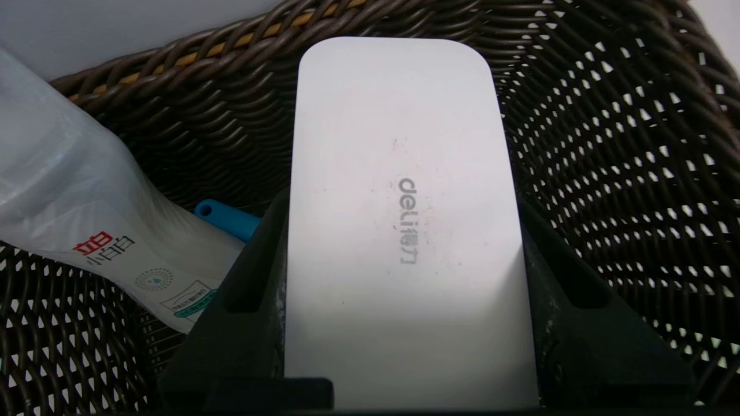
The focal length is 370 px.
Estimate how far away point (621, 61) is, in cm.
14.1
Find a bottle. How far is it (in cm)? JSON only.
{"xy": [88, 215], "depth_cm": 10.6}
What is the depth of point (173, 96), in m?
0.131
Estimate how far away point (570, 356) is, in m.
0.077
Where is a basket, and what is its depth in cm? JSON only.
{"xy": [617, 85], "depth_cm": 14.6}
